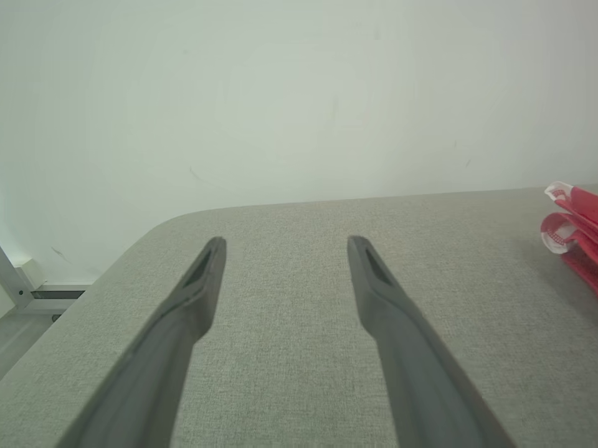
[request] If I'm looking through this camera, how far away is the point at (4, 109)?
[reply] 685 mm
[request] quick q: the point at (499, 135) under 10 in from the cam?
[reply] no
